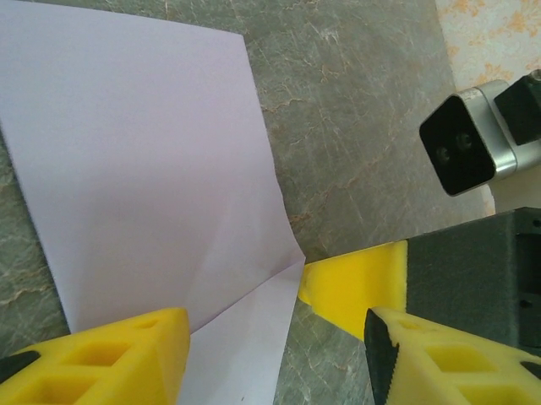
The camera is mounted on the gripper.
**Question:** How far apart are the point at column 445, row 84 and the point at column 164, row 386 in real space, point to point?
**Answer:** It's about 48.1 cm.

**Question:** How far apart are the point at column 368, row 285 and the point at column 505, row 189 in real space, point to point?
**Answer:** It's about 8.6 cm.

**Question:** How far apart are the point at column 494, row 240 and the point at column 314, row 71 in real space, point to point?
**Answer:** It's about 14.0 cm.

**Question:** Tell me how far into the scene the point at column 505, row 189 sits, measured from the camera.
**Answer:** Approximately 14.3 cm.

